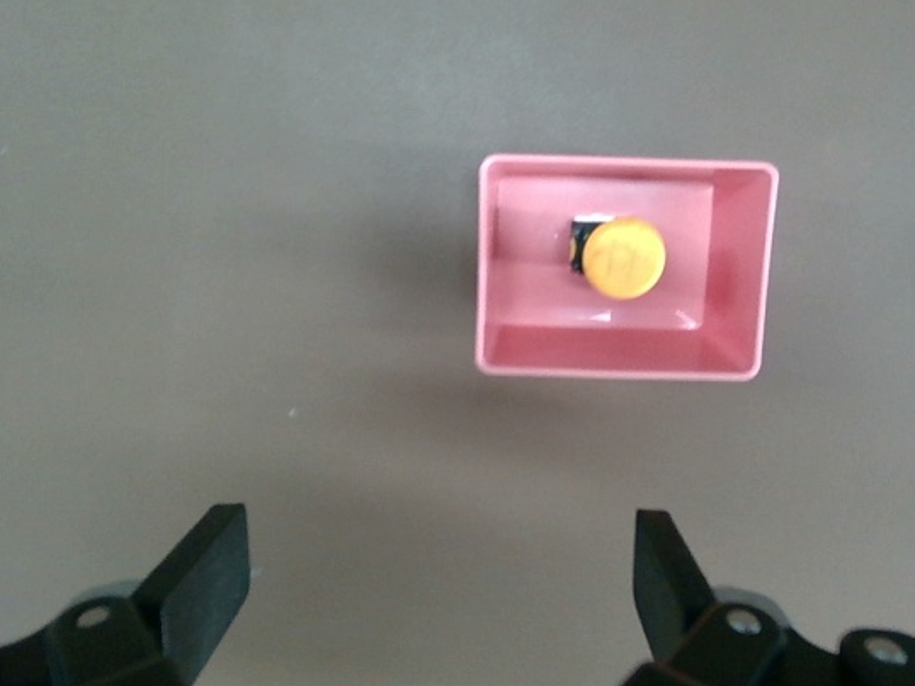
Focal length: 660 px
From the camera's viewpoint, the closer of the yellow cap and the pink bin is the yellow cap.
